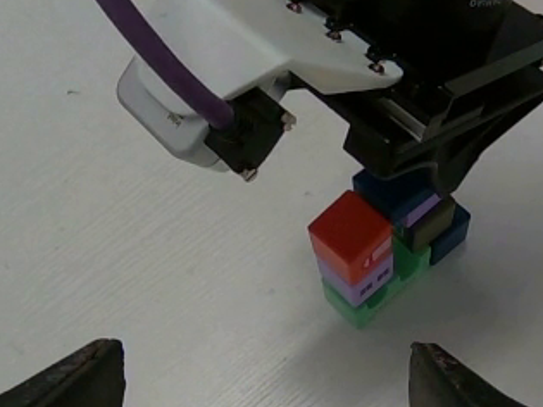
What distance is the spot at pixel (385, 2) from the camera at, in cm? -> It's about 23.6 cm away.
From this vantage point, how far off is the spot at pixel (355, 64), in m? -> 0.223 m from the camera.
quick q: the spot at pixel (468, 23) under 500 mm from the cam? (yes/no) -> Yes.
